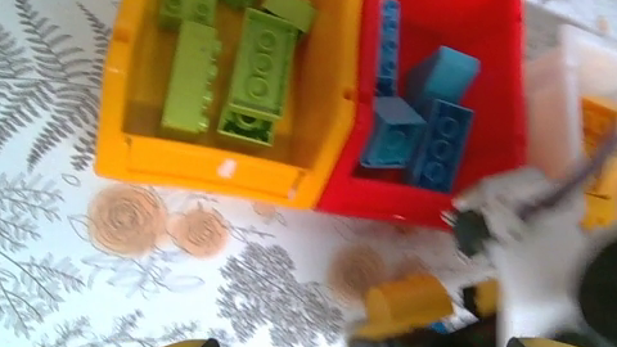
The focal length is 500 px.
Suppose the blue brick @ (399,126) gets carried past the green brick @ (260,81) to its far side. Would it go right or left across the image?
left
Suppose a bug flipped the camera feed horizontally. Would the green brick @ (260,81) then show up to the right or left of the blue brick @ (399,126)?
right
